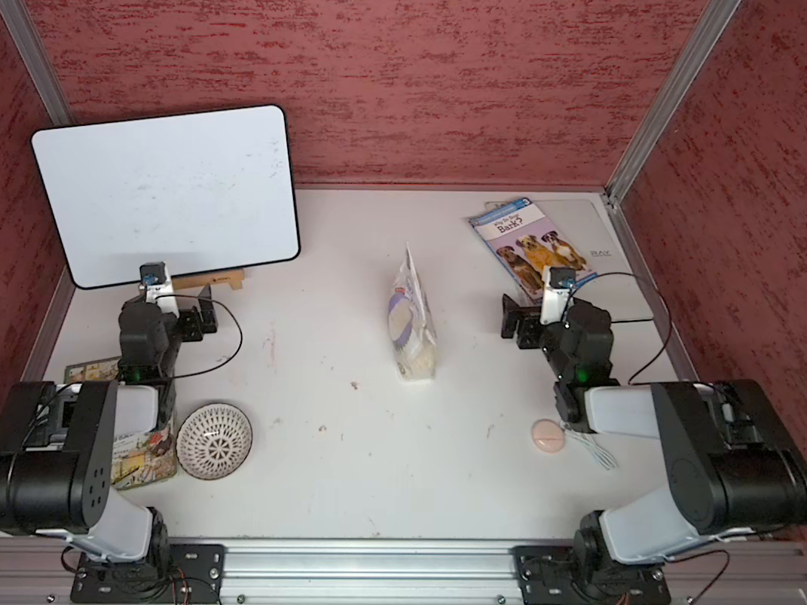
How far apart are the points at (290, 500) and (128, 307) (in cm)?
37.9
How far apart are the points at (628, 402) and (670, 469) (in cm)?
11.1
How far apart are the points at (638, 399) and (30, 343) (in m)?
1.001
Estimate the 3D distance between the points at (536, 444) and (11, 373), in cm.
90.0
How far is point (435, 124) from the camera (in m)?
1.144
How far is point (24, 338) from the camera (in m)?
1.000
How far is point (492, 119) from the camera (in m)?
1.127
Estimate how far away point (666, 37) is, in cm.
98.7
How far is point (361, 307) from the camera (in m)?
1.046
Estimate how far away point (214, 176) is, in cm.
95.4
